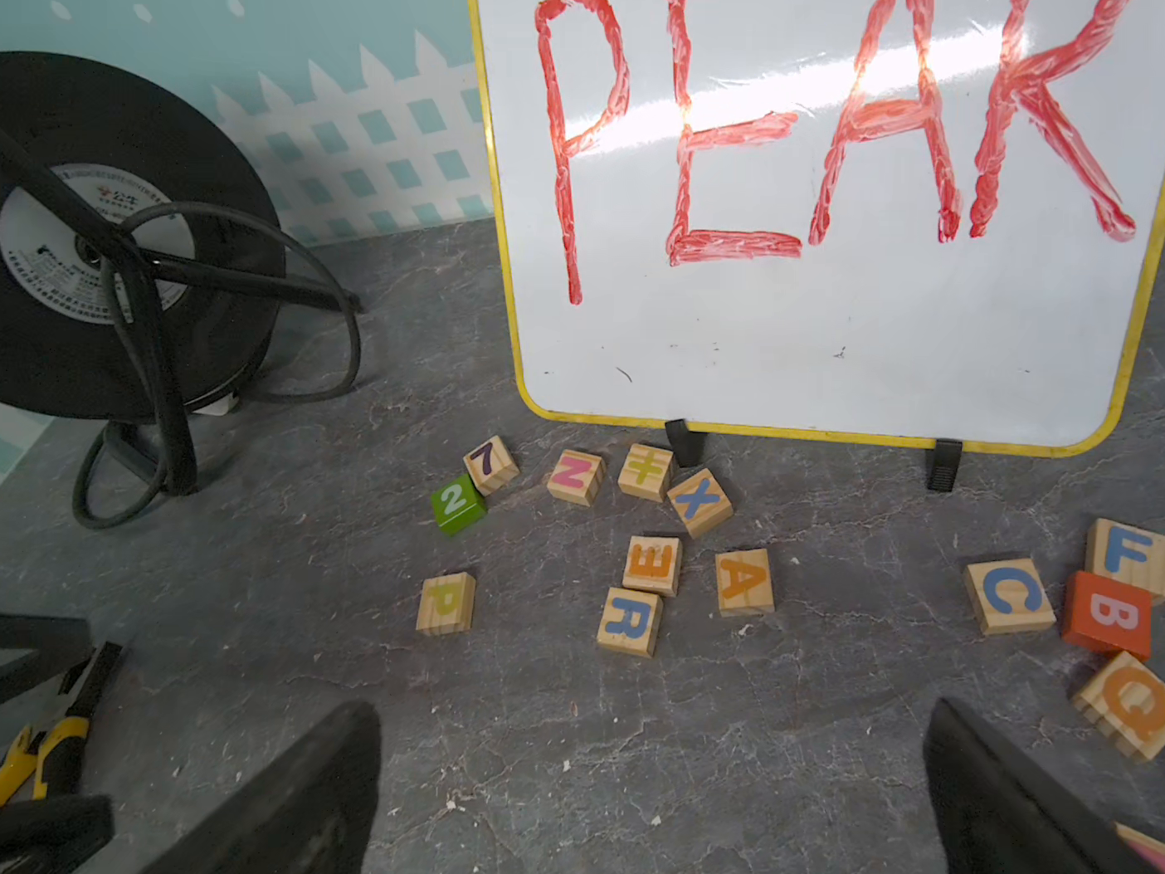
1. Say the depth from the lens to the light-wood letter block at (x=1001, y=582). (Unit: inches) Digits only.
10.9
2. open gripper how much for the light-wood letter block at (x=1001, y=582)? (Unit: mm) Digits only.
34
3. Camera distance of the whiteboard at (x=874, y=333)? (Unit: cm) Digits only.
30.7
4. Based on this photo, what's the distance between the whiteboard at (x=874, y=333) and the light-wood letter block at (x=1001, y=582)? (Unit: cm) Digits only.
13.4
